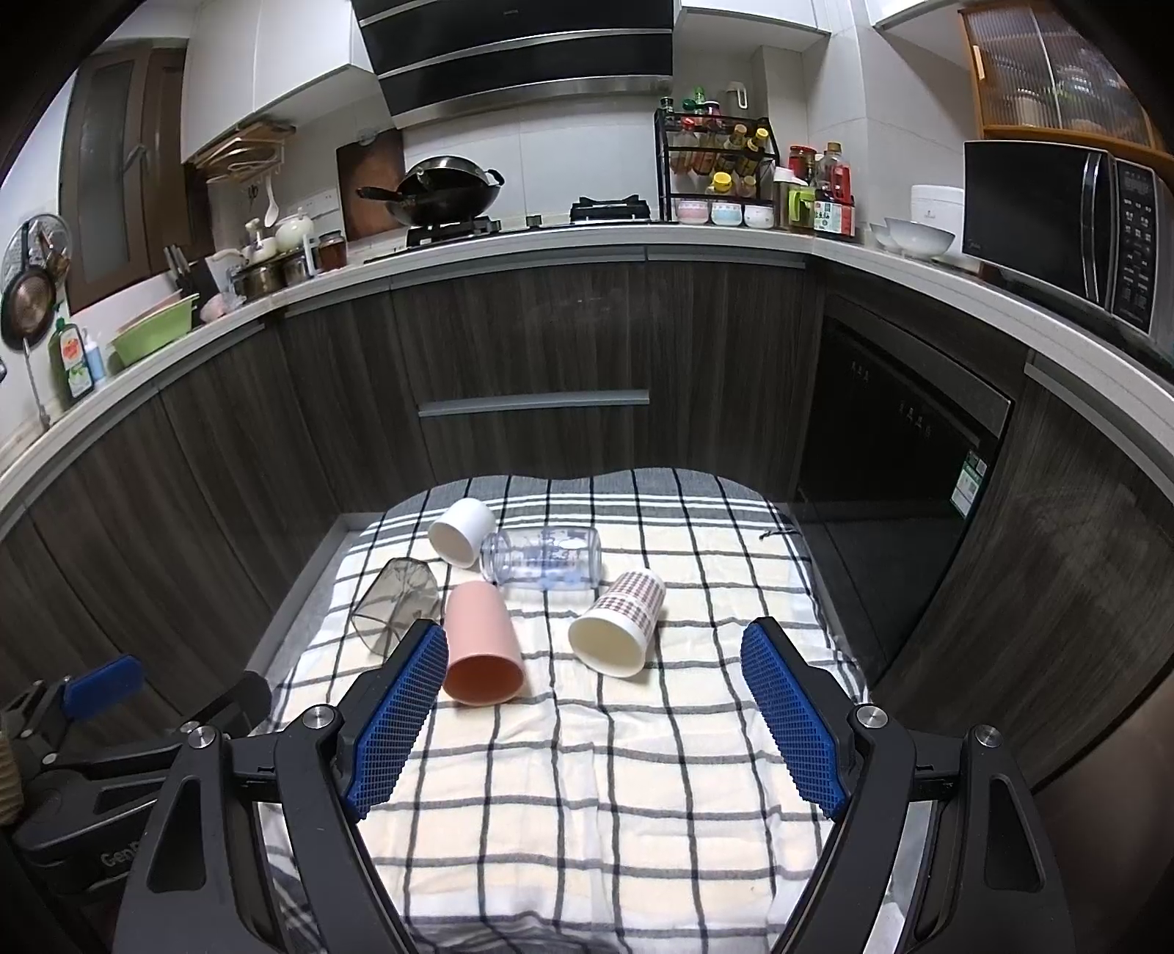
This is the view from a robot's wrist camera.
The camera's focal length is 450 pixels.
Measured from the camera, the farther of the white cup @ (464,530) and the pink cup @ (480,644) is the white cup.
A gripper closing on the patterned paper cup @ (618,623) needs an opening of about 63 millimeters.
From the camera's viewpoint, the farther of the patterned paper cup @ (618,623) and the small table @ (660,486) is the small table.
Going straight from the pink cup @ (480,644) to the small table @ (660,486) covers 371 millimeters.
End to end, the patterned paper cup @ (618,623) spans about 105 millimeters.
